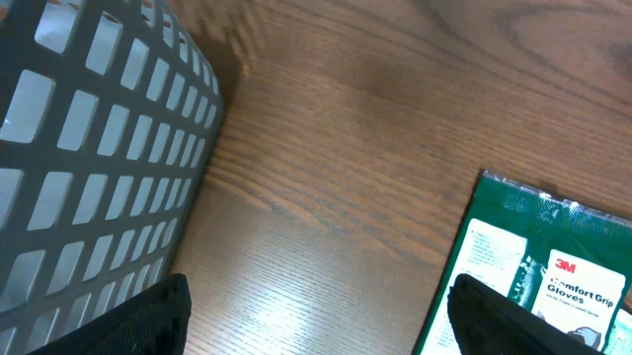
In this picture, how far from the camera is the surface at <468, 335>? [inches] 3.3 inches.
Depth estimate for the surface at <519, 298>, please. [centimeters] Its depth is about 27.4 centimeters.
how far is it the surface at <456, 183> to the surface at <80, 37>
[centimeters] I'd say 29.3 centimeters.
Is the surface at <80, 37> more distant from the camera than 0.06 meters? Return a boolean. True
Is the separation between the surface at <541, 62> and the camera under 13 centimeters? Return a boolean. False
